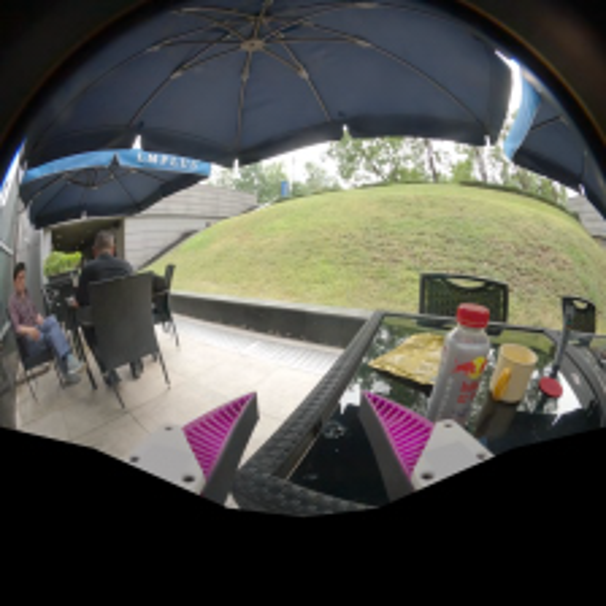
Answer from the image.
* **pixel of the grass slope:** <380, 239>
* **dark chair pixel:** <463, 293>
